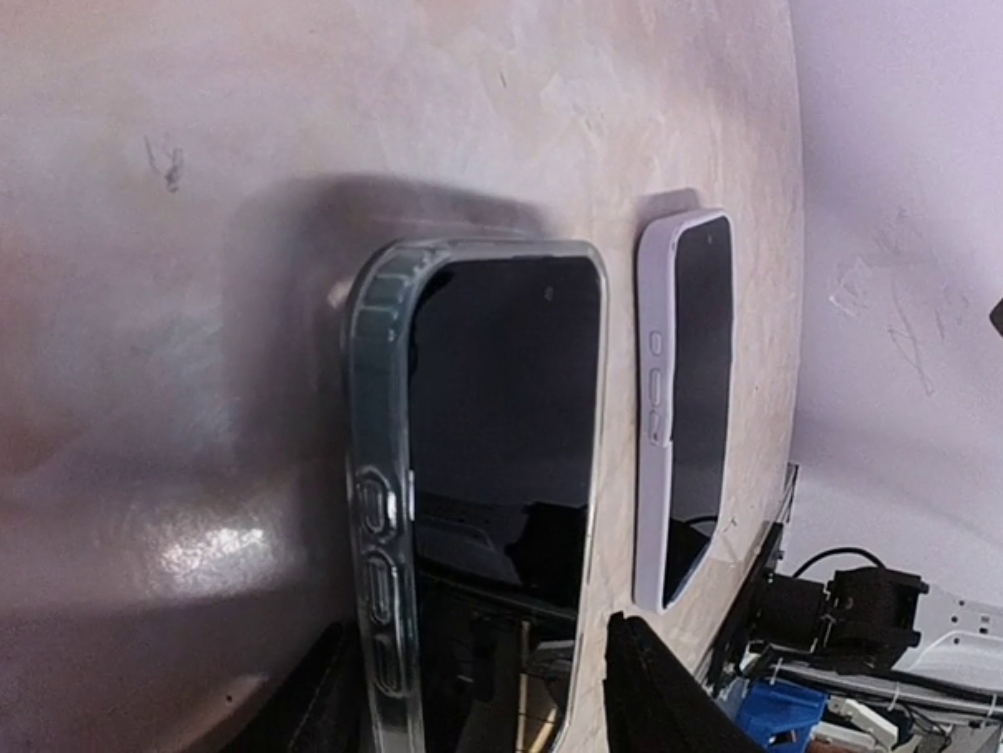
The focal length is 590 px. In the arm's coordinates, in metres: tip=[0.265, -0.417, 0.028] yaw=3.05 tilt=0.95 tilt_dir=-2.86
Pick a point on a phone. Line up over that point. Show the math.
Phone: at (685, 292)
Going straight down, the gripper lands at: (469, 638)
Error right in the image: about 0.113 m
Error up in the image: about 0.056 m
Image right, in the arm's axes = (cos(yaw), sin(yaw)) = (cos(3.05), sin(3.05)) = (-0.996, 0.091)
Image up, in the arm's axes = (-sin(yaw), cos(yaw)) = (-0.091, -0.996)
Move = error right * image right + error up * image up = 0.113 * (-0.996, 0.091) + 0.056 * (-0.091, -0.996) = (-0.118, -0.045) m
New position = tip + move = (0.265, -0.417) + (-0.118, -0.045) = (0.147, -0.462) m
Length of the move = sqrt((-0.118)^2 + (-0.045)^2) = 0.126 m
Already lined up (within 0.02 m)? 0.126 >= 0.02, so no
